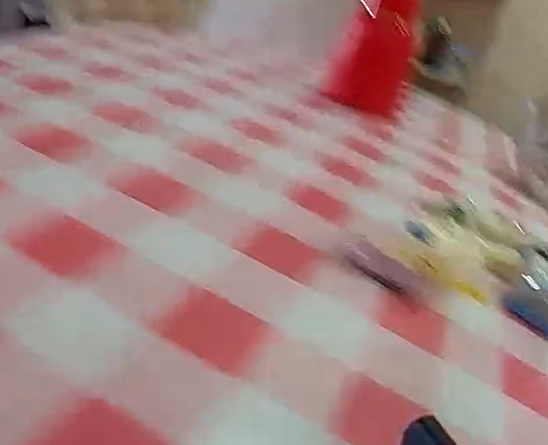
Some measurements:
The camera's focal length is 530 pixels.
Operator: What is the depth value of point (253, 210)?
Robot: approximately 44.5 cm
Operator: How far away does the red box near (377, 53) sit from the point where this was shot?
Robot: approximately 82.3 cm
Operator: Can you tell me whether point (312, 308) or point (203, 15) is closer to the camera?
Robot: point (312, 308)
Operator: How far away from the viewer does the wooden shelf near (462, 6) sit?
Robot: approximately 156.9 cm
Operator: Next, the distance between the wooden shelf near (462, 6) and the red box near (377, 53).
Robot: approximately 98.4 cm
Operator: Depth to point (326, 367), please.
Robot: approximately 30.8 cm
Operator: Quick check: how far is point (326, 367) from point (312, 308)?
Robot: approximately 5.6 cm
